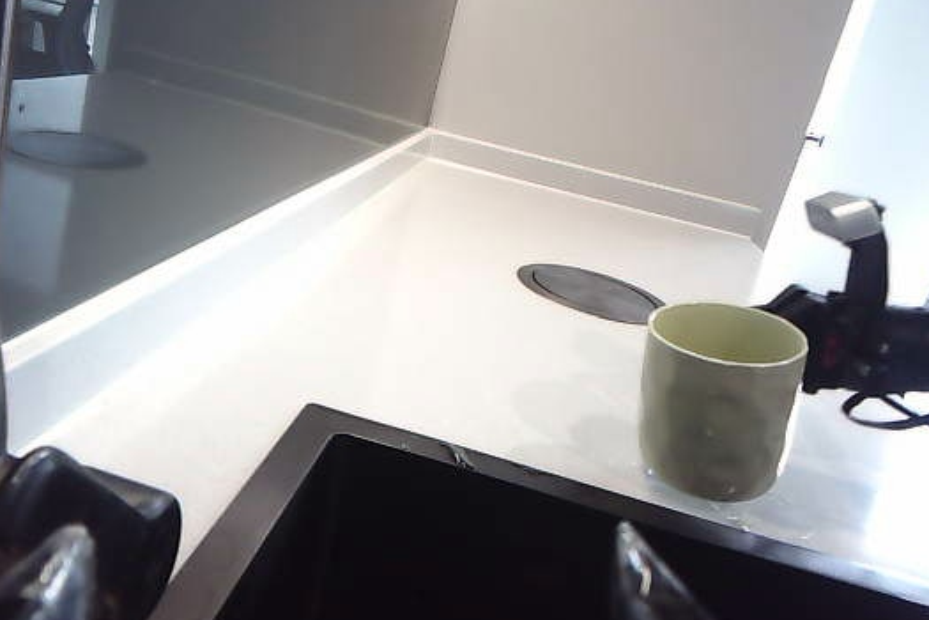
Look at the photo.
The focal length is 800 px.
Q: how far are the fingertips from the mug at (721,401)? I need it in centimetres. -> Approximately 39.8 cm
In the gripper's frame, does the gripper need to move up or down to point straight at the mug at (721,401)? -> Down
